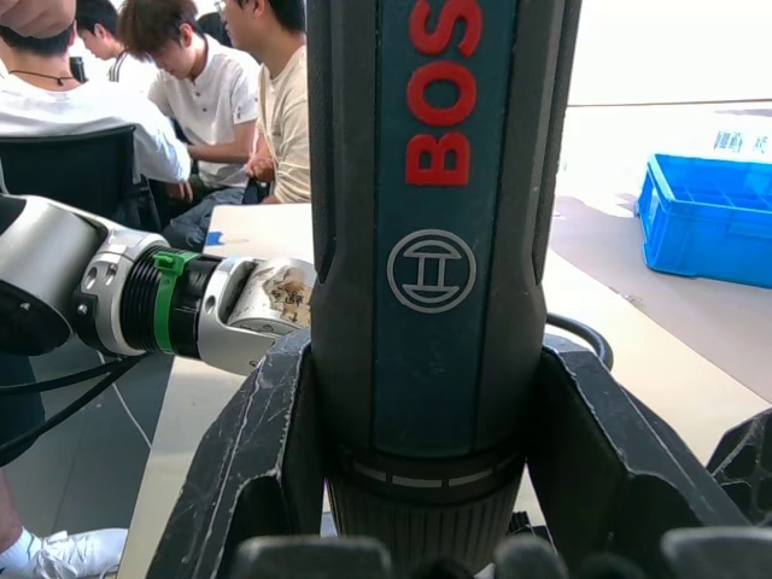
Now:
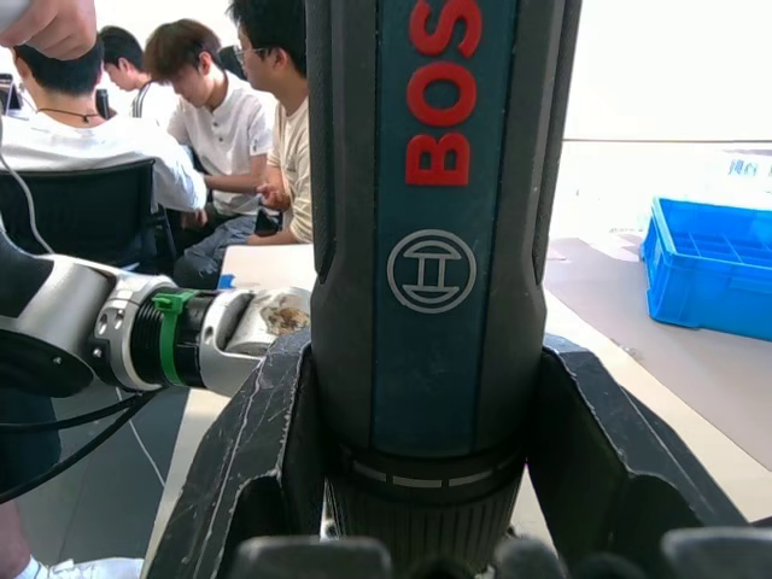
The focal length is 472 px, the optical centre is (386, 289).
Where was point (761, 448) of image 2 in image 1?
[764, 383]
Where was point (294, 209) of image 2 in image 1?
[279, 173]
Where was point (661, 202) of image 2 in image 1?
[657, 157]
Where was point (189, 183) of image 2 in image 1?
[172, 153]
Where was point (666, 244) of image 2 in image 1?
[664, 192]
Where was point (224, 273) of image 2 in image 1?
[212, 230]
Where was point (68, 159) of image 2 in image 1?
[42, 124]
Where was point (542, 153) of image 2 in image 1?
on the gripper
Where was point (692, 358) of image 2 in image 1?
[692, 304]
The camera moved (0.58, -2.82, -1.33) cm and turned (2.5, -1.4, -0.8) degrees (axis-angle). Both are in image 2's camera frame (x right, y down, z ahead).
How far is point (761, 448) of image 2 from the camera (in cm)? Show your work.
Same point in image 1: (764, 383)
Lens distortion: small
Without the rotation = (764, 383) rotated by (-2.5, 1.4, 0.8) degrees = (786, 412)
Shift in y = 412 − 448 = -36 px
Pixels from centre = 412 − 289 = 123 px
Depth = (focal length × move down − pixels from centre × move ahead) ÷ shift = (472 × (-2.82) − 123 × (-1.33)) ÷ (-36) = (-1331.04 − (-163.59)) ÷ (-36) = -1167.45 ÷ (-36) = 32.4 cm
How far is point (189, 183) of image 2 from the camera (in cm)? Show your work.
Same point in image 1: (172, 153)
Lens distortion: small
Without the rotation = (172, 153) rotated by (-2.5, 1.4, 0.8) degrees = (190, 174)
Shift in y = 174 − 183 = -9 px, too small to triangulate
Depth ≈ 131.1 cm
